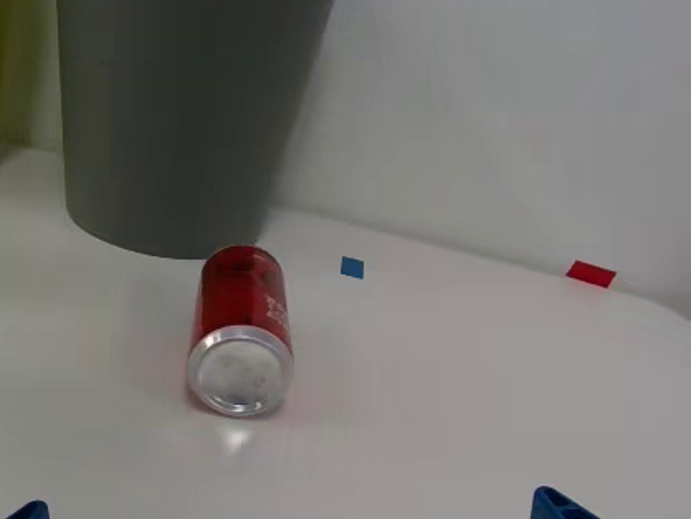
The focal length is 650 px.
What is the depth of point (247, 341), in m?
0.31
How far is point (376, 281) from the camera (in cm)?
52.3
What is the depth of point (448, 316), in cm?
49.8
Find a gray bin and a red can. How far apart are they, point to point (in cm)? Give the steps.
Gray bin: at (185, 53), depth ≈ 39.9 cm
Red can: at (240, 347), depth ≈ 30.9 cm
Difference in the image plane ≈ 18.3 cm
Depth difference = 39.9 − 30.9 = 9.0 cm
Straight-line distance = √(difference in the image plane² + depth difference²) = √(18.3² + 9.0²) = 20.4 cm
